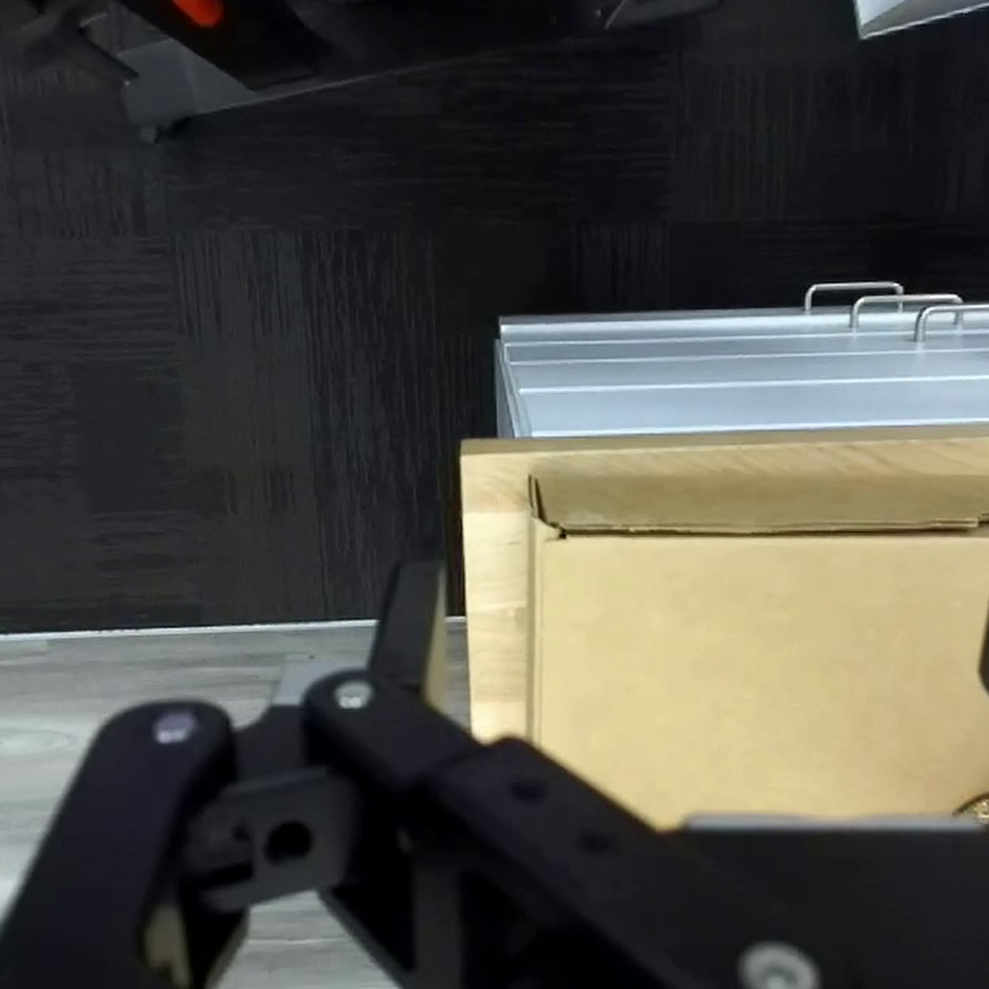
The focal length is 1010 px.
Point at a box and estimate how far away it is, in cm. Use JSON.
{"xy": [758, 606], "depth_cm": 33.7}
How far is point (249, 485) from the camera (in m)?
1.271
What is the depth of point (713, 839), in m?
0.096
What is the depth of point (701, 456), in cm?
40.6
